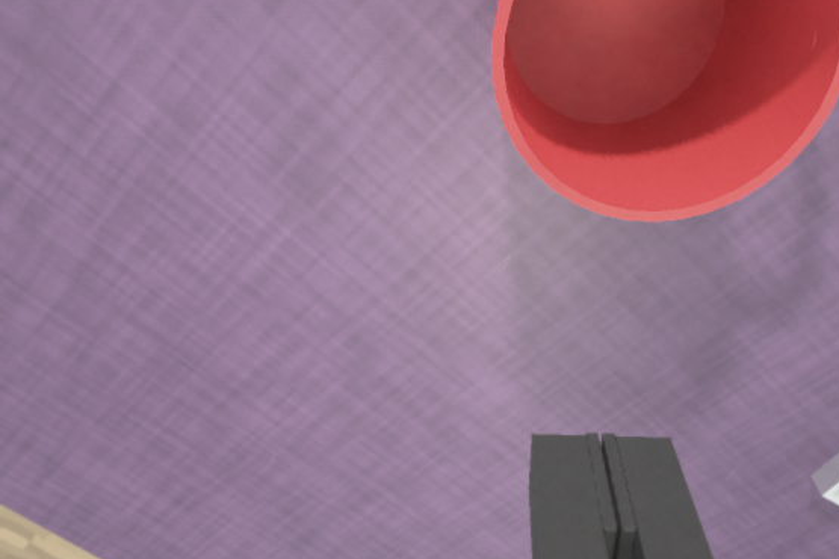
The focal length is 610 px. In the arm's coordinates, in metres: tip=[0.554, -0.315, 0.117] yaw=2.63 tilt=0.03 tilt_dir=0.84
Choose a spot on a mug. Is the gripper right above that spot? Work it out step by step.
Mug: pixel (679, 46)
Spot straight below the gripper: (547, 166)
Offset right in the picture ≈ 0.047 m
Offset up in the picture ≈ 0.051 m
Picture right, in the arm's axes = (cos(yaw), sin(yaw)) = (cos(2.63), sin(2.63)) = (-0.872, 0.490)
Picture up, in the arm's axes = (-sin(yaw), cos(yaw)) = (-0.490, -0.872)
Move = offset right × picture right + offset up × picture up = 0.047 × (-0.872, 0.490) + 0.051 × (-0.490, -0.872) = (-0.066, -0.021) m
New position = tip + move = (0.554, -0.315) + (-0.066, -0.021) = (0.488, -0.336) m
Distance to move = √((-0.066)² + (-0.021)²) = 0.069 m
Lined up (within 0.02 m)? 0.069 ≥ 0.02, so no
